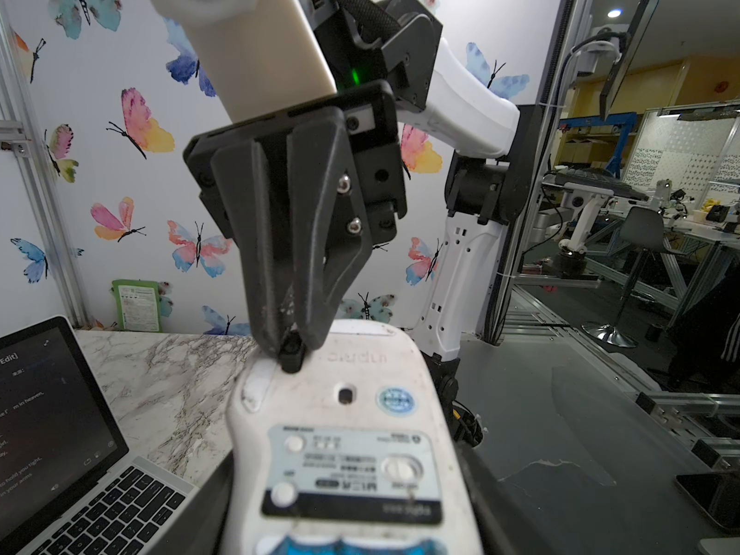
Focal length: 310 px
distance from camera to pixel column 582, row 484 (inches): 19.2
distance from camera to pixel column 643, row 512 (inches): 18.1
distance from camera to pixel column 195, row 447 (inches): 17.8
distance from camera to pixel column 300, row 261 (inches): 3.6
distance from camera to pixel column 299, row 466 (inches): 2.5
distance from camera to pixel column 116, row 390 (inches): 20.6
